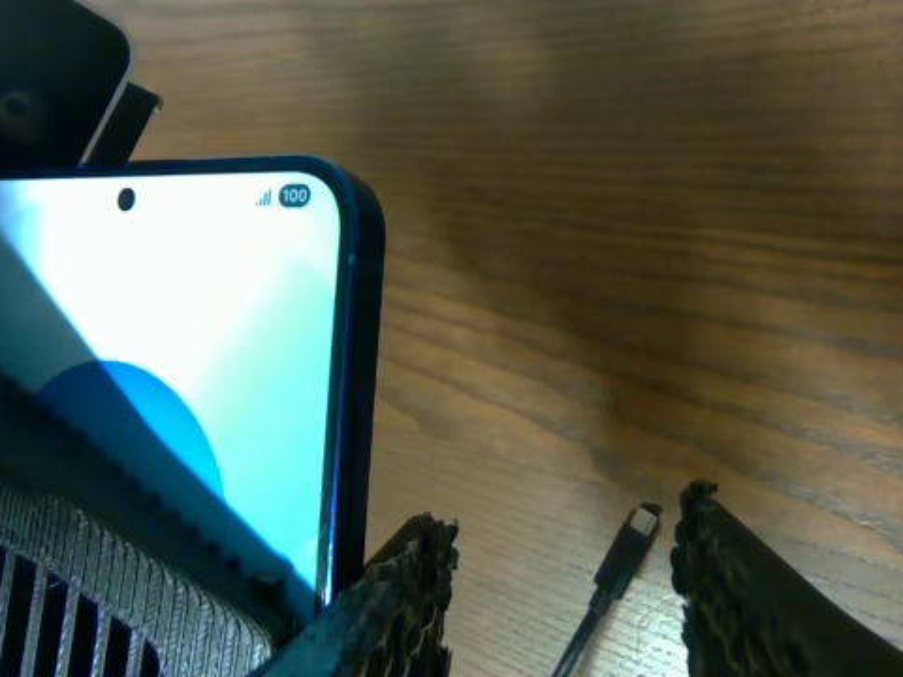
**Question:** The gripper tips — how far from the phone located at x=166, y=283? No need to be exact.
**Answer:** about 7 cm

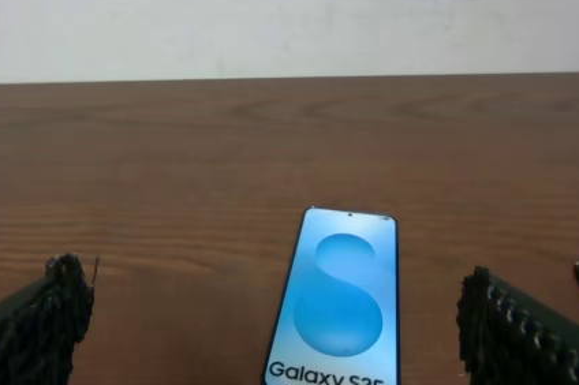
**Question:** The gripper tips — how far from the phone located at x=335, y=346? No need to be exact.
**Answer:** about 19 cm

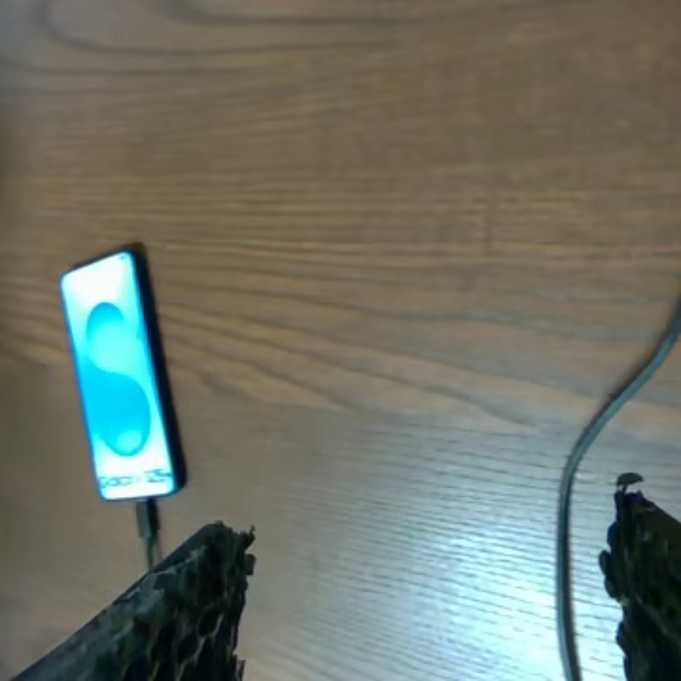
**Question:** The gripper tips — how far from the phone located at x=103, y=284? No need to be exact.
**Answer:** about 37 cm

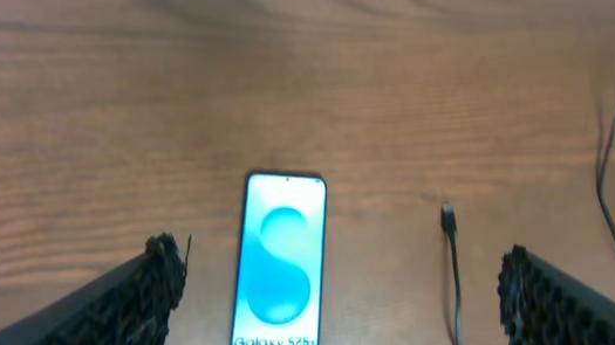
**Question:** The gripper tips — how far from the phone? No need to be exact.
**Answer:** about 26 cm

